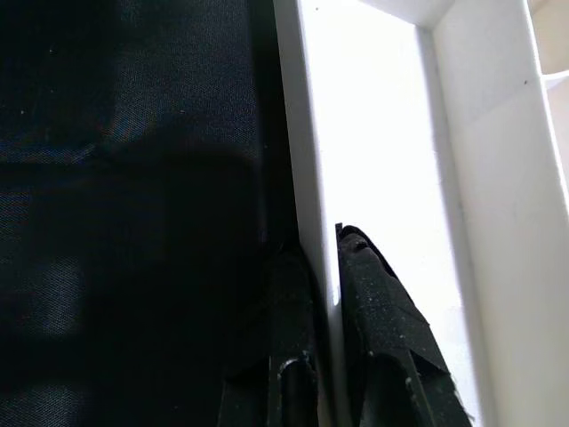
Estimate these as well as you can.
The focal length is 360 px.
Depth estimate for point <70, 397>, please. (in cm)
8.3

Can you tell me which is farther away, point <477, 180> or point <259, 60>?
point <477, 180>

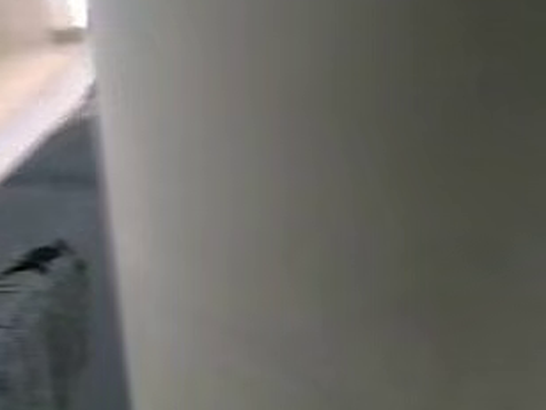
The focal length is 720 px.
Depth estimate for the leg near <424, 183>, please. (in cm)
4.9

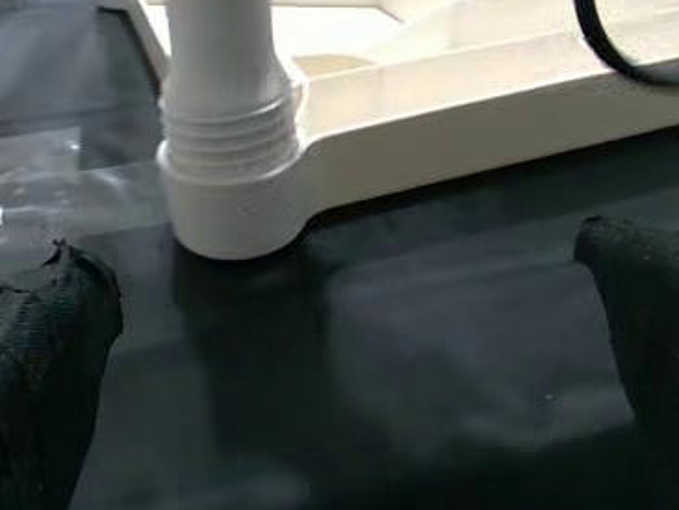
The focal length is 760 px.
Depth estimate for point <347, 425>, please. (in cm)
22.6

